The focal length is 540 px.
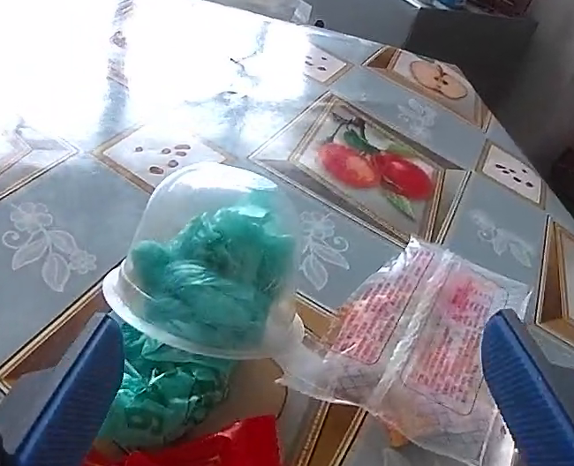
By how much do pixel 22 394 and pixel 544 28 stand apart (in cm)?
162.8

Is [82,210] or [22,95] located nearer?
[82,210]

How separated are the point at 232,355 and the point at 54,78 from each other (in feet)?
0.84

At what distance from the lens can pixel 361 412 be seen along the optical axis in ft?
0.77

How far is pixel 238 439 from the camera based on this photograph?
0.16m

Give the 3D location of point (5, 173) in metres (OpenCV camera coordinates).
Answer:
(-0.155, -0.030, 0.269)

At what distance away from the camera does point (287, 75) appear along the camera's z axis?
1.429 feet

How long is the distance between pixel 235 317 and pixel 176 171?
14.0 cm

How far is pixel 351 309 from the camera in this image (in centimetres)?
25.4

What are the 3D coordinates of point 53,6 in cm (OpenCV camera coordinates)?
(-20.8, -19.5, 41.7)

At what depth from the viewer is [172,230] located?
0.684 feet

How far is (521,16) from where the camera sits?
1.25m

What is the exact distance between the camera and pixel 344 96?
438 millimetres

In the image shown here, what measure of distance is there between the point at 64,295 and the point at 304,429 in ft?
0.40

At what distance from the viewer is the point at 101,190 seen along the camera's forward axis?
28.4 cm

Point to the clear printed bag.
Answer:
[426, 334]

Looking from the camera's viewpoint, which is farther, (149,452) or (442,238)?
(442,238)

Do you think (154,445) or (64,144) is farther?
(64,144)

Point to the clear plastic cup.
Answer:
[215, 268]
